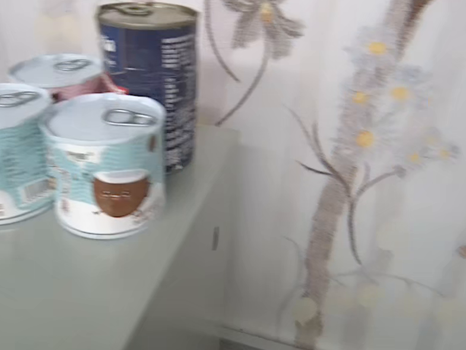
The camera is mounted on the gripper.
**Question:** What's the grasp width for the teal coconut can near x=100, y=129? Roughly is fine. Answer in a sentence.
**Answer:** I'd put it at 0.07 metres.

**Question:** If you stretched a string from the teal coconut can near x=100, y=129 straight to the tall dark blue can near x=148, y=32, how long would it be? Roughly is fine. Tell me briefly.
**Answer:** 0.07 metres or so.

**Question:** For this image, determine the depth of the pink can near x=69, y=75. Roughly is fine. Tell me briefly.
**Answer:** 0.31 metres.

